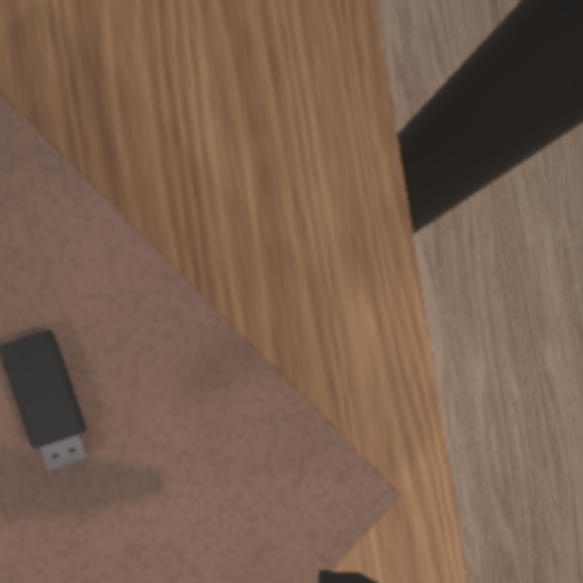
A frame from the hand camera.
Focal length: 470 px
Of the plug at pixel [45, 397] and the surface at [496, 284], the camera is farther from the surface at [496, 284].
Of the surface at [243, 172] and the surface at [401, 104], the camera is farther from the surface at [401, 104].
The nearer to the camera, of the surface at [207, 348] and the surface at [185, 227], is the surface at [207, 348].
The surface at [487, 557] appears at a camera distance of 1162 millimeters.
